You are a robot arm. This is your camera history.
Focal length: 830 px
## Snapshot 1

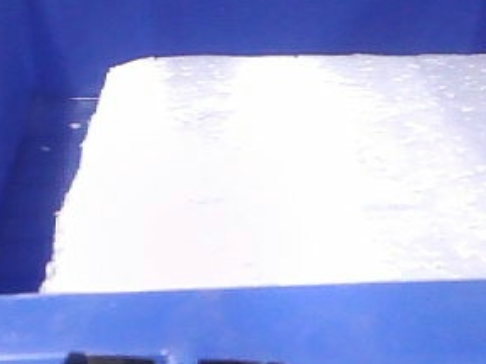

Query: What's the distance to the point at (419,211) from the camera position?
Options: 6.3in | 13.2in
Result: 13.2in
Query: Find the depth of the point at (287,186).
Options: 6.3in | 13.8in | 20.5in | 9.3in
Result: 13.8in
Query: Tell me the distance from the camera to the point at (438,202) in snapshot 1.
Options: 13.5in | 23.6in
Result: 13.5in
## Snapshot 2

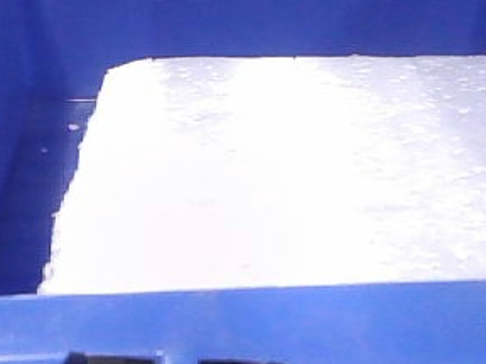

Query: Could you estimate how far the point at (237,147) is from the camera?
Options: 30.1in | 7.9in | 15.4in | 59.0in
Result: 15.4in
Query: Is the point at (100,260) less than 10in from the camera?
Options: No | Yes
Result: No
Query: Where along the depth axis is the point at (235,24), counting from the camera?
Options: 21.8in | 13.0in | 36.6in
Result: 21.8in
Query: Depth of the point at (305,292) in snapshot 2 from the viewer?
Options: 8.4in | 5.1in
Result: 5.1in
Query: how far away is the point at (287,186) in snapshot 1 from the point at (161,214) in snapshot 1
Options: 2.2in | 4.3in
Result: 2.2in
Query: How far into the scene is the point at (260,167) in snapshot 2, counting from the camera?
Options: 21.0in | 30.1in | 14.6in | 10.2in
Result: 14.6in
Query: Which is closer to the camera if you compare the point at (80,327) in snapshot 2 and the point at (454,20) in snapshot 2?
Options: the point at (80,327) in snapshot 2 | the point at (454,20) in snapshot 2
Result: the point at (80,327) in snapshot 2
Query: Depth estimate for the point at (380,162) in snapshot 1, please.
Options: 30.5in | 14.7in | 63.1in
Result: 14.7in
